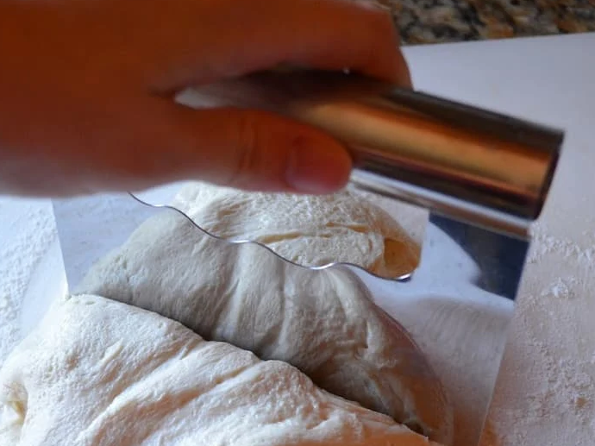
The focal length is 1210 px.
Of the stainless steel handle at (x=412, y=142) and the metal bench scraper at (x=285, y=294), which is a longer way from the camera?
The more distant is the metal bench scraper.
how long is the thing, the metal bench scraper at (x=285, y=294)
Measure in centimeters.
It measures roughly 15.1 cm.
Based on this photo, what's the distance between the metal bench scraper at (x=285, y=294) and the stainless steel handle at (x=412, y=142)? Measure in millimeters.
About 97 mm apart.
